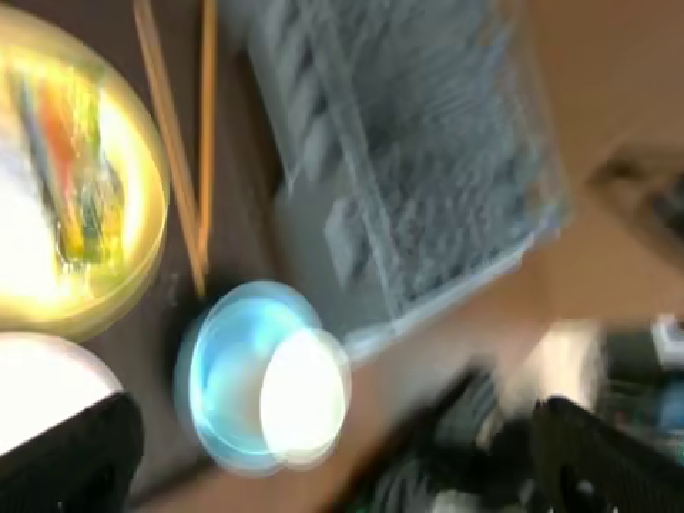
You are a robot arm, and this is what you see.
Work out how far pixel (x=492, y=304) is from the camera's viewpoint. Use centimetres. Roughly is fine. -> I'd say 70 cm.
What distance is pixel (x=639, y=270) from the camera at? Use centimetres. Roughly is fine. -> Looks like 82 cm.
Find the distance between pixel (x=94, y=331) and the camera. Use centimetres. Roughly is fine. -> It's 29 cm away.
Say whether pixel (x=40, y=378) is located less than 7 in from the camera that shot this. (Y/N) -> N.
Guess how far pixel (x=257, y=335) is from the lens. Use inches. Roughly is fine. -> Pixel (x=257, y=335) sits about 13 in away.
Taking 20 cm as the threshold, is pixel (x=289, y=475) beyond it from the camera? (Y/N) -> Y.
